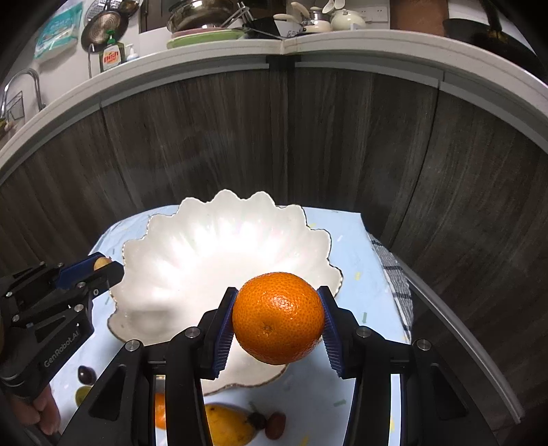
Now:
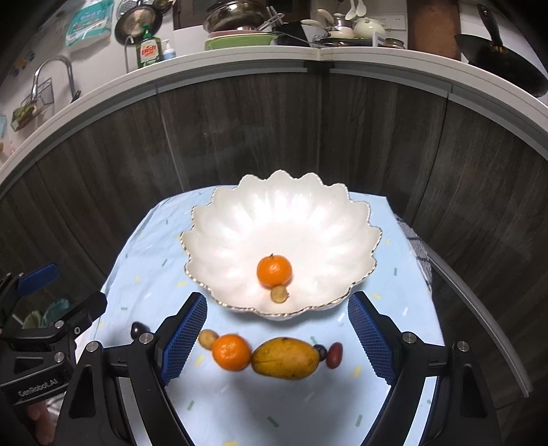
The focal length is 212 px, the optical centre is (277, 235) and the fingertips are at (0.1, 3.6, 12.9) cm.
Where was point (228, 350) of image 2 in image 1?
[160, 410]
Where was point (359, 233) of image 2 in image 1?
[317, 270]
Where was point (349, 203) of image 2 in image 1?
[306, 231]
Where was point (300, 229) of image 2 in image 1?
[249, 262]
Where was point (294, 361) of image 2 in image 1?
[222, 435]
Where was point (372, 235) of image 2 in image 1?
[332, 276]
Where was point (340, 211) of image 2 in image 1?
[295, 241]
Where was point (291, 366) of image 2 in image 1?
[219, 440]
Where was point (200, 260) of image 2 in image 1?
[130, 307]
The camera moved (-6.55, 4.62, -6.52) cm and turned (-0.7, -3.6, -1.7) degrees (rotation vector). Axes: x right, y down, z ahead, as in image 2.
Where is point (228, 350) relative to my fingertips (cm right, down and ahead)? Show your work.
Match in image 1: (160, 410)
Lens distortion: too large to triangulate
Depth by eye ≈ 20.4 cm
Right of the camera ≈ -5.4 cm
Down from the camera ≈ 12.6 cm
Offset = (right, down, depth) − fingertips = (-5.4, 12.6, 20.4) − (0.1, 3.6, 12.9) = (-5.5, 9.0, 7.5) cm
Would closing now pinch that exact spot? no
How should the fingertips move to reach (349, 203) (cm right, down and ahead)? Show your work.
Match in image 1: (306, 231)
Lens distortion: too large to triangulate
Depth by eye ≈ 34.1 cm
Right of the camera ≈ 12.3 cm
Down from the camera ≈ -5.4 cm
Offset = (right, down, depth) − fingertips = (12.3, -5.4, 34.1) − (0.1, 3.6, 12.9) = (12.2, -9.0, 21.2) cm
Would closing now pinch that exact spot? no
